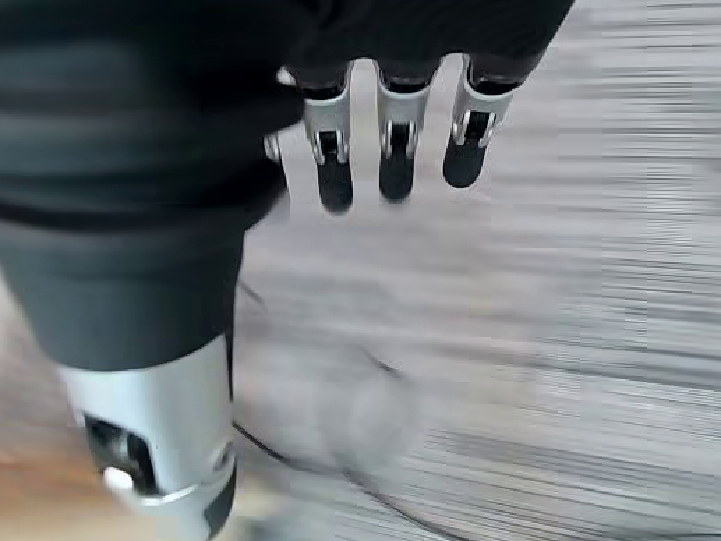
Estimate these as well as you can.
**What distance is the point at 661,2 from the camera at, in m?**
I'd estimate 0.654 m.

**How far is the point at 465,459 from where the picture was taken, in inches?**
The depth is 20.1 in.

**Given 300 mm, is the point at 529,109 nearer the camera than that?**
No

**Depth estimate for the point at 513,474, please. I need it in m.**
The point at 513,474 sits about 0.494 m away.

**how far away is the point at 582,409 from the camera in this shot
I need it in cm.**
It's roughly 49.9 cm from the lens.

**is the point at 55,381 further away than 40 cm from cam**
Yes

